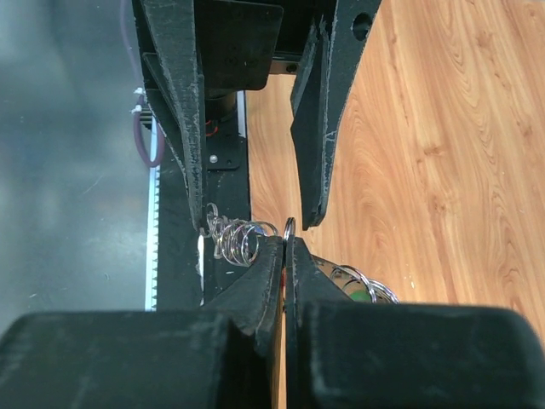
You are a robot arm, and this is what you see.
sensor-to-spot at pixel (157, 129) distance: 508 mm
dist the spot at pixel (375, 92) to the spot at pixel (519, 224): 295 mm
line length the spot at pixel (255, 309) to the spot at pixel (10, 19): 667 mm
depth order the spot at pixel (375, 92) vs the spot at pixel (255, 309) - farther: the spot at pixel (375, 92)
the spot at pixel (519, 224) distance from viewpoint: 530 mm
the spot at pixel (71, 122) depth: 501 mm
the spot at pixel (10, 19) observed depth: 541 mm
